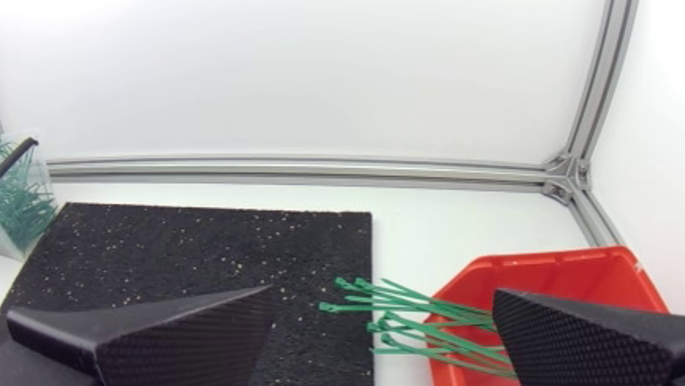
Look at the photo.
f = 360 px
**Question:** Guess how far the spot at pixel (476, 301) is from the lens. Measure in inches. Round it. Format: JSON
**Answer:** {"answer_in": 13}

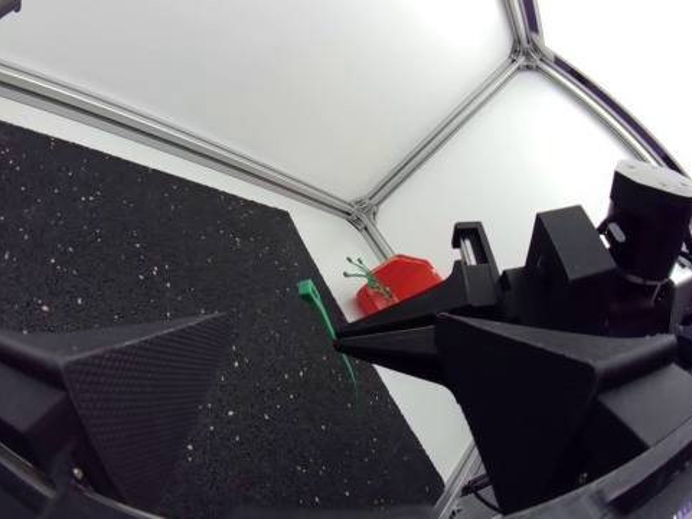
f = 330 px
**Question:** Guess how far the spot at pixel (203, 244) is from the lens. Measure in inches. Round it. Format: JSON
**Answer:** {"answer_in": 16}

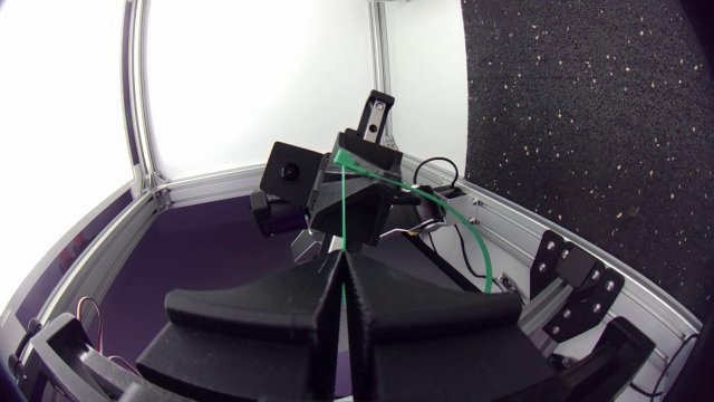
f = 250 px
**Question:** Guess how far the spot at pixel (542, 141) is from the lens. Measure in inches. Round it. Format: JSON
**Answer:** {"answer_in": 11}

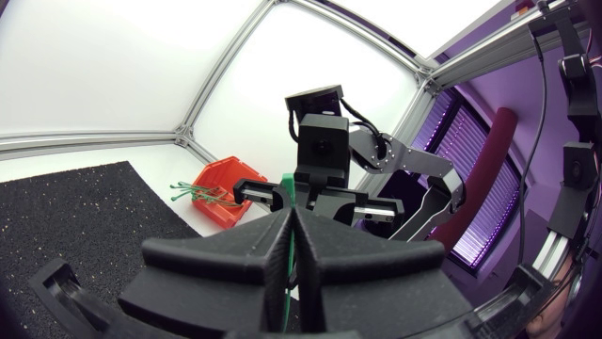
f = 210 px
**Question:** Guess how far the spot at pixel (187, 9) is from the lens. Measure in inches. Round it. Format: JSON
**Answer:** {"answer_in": 18}

